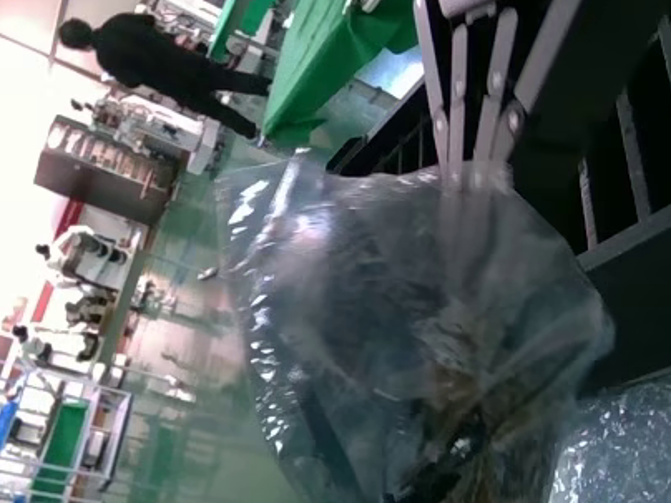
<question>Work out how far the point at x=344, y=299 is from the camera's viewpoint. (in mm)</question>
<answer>about 155 mm</answer>
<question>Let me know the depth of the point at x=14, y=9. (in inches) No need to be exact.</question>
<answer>about 277 in</answer>
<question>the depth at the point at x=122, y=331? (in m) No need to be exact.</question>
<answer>about 6.92 m</answer>
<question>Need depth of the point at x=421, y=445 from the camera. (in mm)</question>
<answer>about 147 mm</answer>
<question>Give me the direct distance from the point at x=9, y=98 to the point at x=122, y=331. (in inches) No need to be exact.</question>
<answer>about 125 in</answer>
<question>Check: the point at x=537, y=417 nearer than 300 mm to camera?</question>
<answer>yes</answer>
